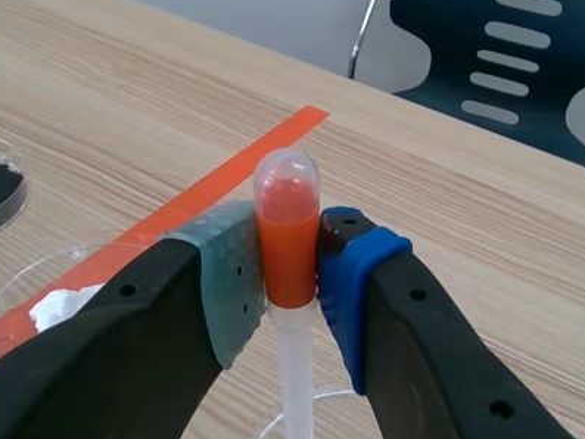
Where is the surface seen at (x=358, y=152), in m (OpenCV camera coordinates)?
(0.045, -0.045, 0.385)

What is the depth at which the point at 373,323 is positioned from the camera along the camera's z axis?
90 mm

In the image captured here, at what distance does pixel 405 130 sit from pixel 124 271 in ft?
1.146

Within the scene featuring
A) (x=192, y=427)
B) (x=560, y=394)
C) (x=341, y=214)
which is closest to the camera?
(x=341, y=214)

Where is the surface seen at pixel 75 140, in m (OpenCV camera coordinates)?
(-0.131, -0.048, 0.363)

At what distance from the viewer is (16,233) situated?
0.297 metres

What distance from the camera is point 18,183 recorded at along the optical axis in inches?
12.65

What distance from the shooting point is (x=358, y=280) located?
0.091 m

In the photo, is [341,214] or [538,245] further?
[538,245]

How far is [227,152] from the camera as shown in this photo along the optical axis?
1.213 ft

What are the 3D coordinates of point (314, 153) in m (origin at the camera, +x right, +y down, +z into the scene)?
(0.015, -0.043, 0.378)

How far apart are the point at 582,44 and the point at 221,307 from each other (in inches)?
37.71

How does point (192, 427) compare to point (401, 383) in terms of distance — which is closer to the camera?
point (401, 383)

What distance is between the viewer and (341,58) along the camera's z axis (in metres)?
1.156

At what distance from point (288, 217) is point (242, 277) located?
0.048 ft

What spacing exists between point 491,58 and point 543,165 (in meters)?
0.650

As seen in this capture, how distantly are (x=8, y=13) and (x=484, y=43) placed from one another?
74.1 centimetres

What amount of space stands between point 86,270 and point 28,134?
12.8 cm

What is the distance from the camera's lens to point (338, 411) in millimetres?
234

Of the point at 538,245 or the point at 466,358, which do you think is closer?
the point at 466,358

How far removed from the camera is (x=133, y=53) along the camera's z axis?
46.1 cm

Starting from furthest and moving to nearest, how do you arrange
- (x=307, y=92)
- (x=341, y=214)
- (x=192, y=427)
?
(x=307, y=92) → (x=192, y=427) → (x=341, y=214)

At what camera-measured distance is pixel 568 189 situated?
0.377m
